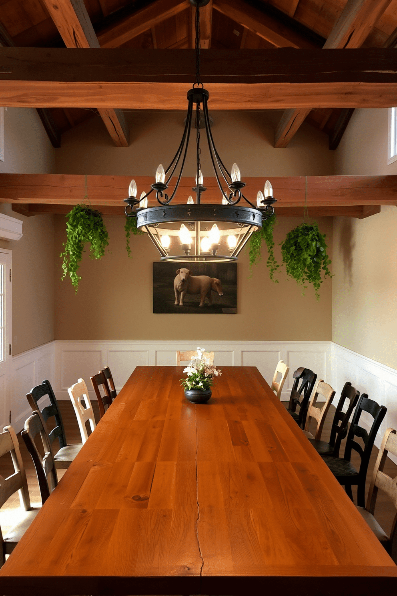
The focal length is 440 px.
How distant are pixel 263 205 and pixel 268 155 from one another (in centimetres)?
404

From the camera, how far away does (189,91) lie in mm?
2346

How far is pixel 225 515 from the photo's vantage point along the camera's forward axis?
5.46 ft

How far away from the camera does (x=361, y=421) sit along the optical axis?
5.37 m

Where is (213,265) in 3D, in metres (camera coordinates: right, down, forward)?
(0.21, -0.47, 6.53)

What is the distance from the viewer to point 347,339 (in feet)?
19.4

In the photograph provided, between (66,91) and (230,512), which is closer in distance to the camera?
(230,512)

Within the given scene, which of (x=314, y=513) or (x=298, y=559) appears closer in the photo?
(x=298, y=559)

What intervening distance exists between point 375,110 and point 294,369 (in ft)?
11.7

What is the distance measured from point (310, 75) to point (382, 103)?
516mm

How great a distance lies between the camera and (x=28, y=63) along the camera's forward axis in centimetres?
251

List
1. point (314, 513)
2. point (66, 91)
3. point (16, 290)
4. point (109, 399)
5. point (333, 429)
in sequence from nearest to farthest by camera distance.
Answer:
1. point (314, 513)
2. point (66, 91)
3. point (333, 429)
4. point (109, 399)
5. point (16, 290)

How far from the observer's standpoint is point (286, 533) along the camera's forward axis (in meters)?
1.55

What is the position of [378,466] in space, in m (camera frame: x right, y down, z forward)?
(0.94, 0.88, 2.31)

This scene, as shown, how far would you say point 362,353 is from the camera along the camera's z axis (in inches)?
210

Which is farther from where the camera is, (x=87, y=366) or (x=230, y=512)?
(x=87, y=366)

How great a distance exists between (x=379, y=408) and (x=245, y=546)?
1596 mm

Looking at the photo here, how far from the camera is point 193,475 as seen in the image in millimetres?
2018

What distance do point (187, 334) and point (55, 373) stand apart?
6.61 feet

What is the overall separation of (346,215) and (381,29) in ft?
6.29

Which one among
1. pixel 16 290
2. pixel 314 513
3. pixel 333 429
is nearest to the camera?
pixel 314 513

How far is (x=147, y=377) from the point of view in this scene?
425 cm

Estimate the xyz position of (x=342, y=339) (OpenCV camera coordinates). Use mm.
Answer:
(1980, 565, 6113)
